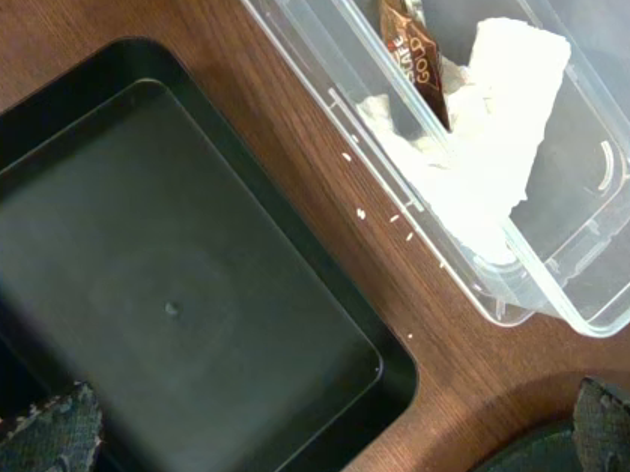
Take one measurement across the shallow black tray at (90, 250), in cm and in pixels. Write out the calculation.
Real size ≈ 19.4 cm
Opposite edges: (3, 416), (279, 195)
Size in pixels = √((279 − 3)² + (416 − 195)²) = 354 px
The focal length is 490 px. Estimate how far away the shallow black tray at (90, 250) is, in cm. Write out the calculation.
Distance = focal length × real size / size in pixels = 490 × 19.4 / 354 = 26.9 cm
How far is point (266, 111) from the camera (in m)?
0.326
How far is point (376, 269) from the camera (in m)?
0.339
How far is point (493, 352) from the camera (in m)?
0.357
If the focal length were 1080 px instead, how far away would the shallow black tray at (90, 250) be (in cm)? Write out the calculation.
Distance = focal length × real size / size in pixels = 1080 × 19.4 / 354 = 59.2 cm
